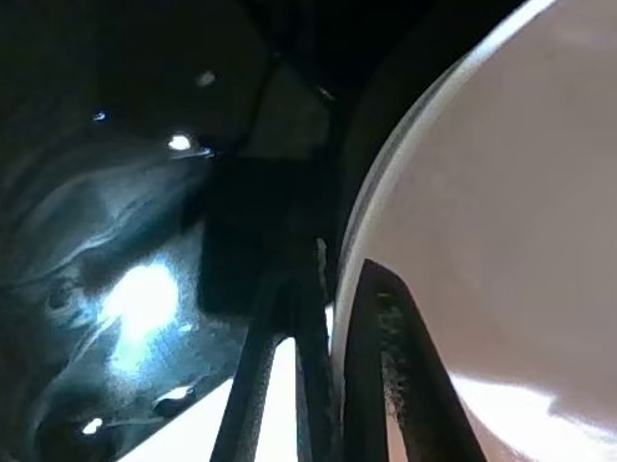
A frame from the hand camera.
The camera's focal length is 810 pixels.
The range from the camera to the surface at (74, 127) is 15.2 cm.
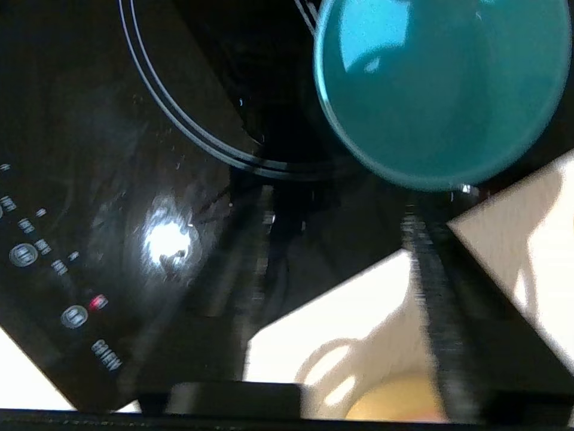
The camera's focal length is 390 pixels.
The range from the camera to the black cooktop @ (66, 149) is 22.2 cm.
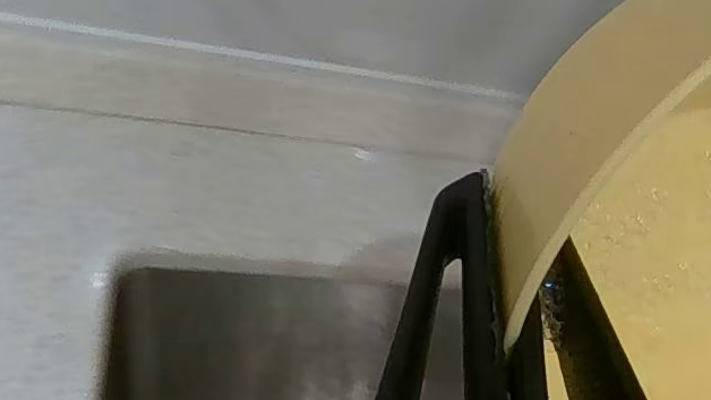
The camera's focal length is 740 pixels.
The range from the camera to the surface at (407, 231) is 42.8 cm.
